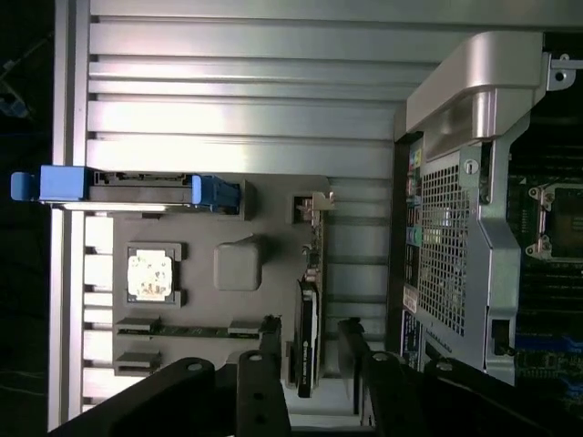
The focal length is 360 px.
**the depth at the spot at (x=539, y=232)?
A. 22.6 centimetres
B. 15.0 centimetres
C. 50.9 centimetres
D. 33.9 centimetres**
D

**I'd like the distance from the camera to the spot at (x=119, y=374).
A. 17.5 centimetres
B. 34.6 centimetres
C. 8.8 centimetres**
B

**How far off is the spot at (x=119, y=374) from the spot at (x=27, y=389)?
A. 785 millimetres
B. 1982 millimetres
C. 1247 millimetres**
C

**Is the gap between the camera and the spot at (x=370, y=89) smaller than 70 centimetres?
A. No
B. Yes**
B

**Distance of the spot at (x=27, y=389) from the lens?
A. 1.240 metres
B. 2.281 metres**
A

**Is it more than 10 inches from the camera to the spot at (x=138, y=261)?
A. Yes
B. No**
A

